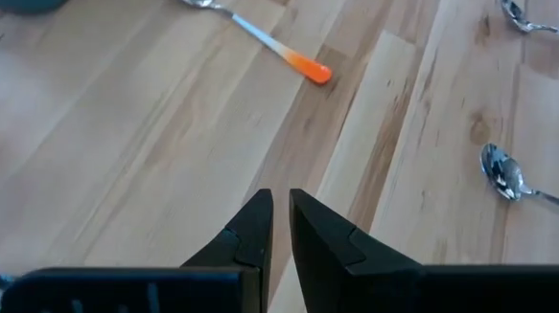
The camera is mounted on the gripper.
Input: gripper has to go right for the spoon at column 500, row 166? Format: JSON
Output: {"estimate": true}
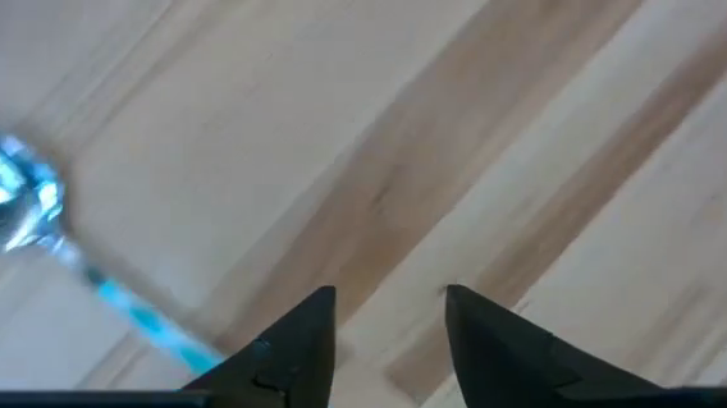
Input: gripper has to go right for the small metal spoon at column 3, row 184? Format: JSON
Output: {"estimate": false}
